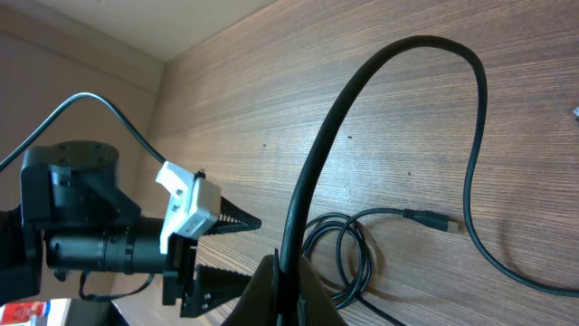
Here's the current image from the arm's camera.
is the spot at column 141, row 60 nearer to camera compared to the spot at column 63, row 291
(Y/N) N
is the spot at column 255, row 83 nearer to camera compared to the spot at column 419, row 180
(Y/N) N
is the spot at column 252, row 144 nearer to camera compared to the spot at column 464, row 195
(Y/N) N
